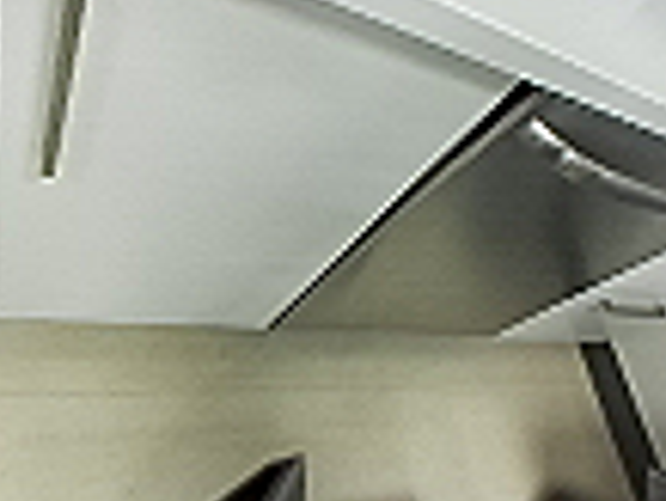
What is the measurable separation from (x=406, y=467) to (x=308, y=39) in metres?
1.006

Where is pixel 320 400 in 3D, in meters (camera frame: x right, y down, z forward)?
(-0.024, 0.324, 1.209)

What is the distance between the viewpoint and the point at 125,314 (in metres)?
0.979

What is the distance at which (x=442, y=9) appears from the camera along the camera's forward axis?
0.446 meters

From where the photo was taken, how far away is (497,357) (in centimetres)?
152.4

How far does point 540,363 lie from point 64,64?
147.5 centimetres

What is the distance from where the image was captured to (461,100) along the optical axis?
594 millimetres

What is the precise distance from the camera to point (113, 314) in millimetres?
973

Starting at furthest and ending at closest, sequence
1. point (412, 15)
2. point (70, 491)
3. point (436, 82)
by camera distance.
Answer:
point (70, 491)
point (436, 82)
point (412, 15)

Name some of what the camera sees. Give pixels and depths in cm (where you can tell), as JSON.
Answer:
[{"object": "dishwasher", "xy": [479, 253]}, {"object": "bar handle", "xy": [614, 180], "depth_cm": 63.9}]

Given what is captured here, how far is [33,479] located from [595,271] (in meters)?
1.057

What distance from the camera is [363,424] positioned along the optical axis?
1.229 m

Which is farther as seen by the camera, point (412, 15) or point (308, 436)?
point (308, 436)

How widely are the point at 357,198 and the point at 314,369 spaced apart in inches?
23.40

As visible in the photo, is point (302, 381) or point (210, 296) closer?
point (210, 296)

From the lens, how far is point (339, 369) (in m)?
1.266

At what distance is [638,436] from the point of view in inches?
58.30

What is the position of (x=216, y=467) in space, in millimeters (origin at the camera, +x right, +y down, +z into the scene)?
(-211, 399, 1045)
